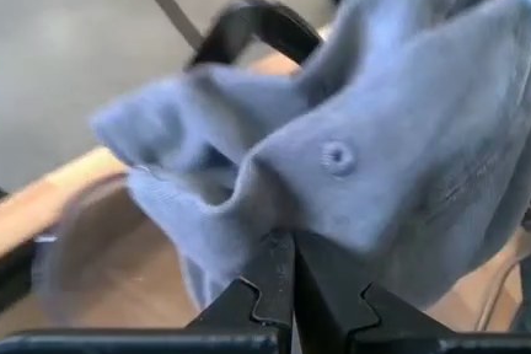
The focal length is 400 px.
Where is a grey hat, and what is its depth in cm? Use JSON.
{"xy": [375, 151], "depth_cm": 10.4}
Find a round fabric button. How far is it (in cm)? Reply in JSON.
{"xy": [337, 151], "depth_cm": 10.5}
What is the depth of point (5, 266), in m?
0.182
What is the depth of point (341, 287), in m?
0.072
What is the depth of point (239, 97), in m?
0.127
